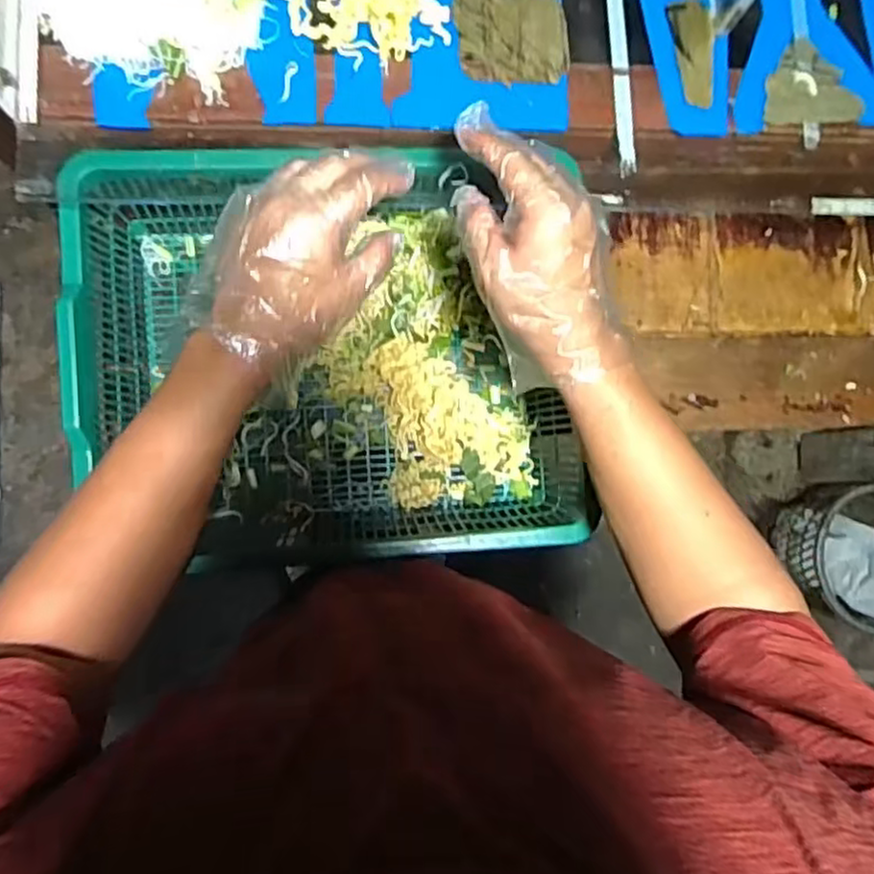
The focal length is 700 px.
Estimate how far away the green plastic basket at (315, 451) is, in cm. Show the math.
Opposite edges: (60, 417), (570, 421)
Actual span ≈ 41.2 cm
Apparent span = √((570 - 60)² + (421 - 417)²) = 510 px
Distance from the camera = focal length × actual span / apparent span = 700 × 41.2 / 510 = 56.5 cm
